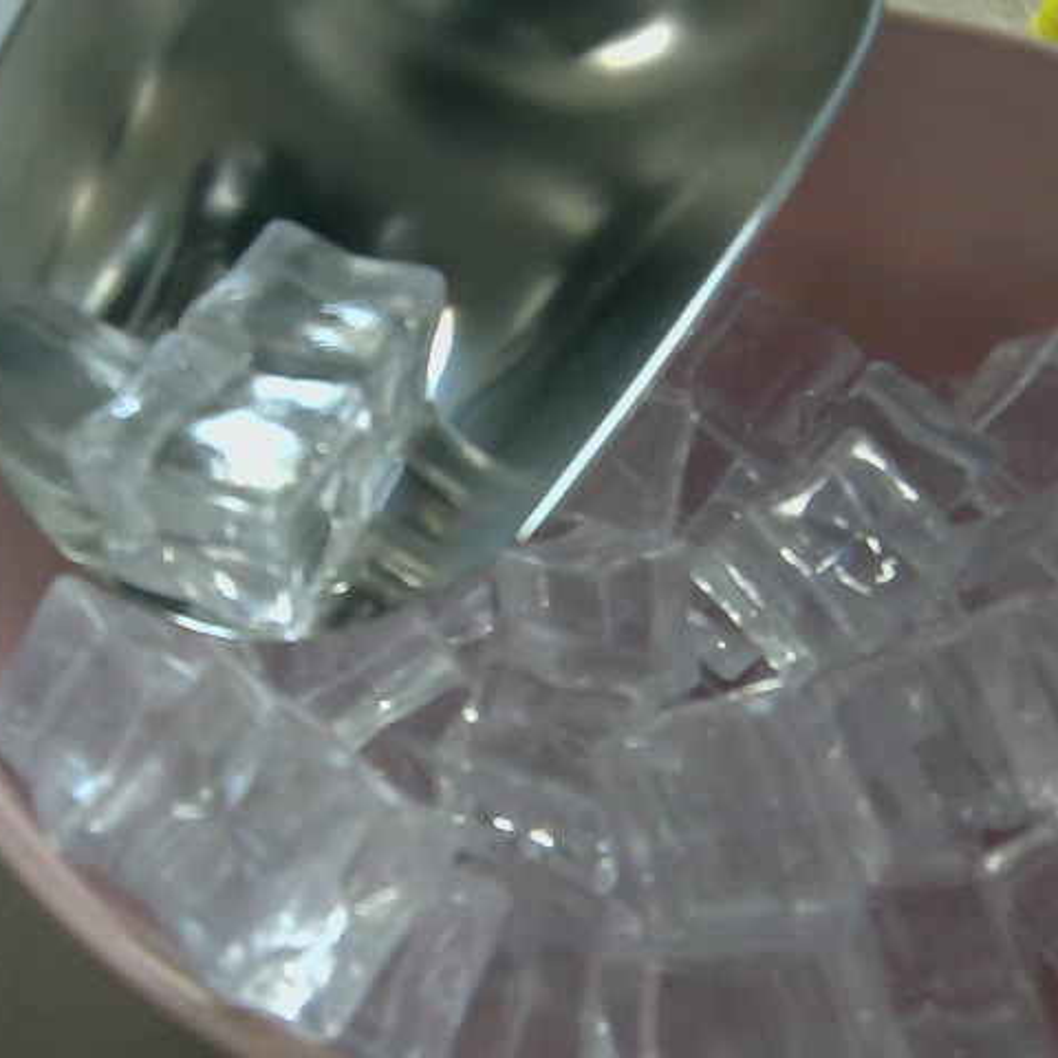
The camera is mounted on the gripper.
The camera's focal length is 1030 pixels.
Query: The ice @ (289, 871) is how far from the camera?
[a] 12.1 centimeters
[b] 6.2 centimeters
[c] 23.4 centimeters
[d] 45.4 centimeters
Result: [a]
Query: Actual length of the ice @ (289, 871), please.
[a] 6.0 centimeters
[b] 11.8 centimeters
[c] 3.0 centimeters
[d] 1.5 centimeters
Result: [a]
Query: Between the scoop @ (574, 221) and the ice @ (289, 871), what's the distance?
[a] 16.5 centimeters
[b] 11.8 centimeters
[c] 32.6 centimeters
[d] 23.2 centimeters
Result: [b]
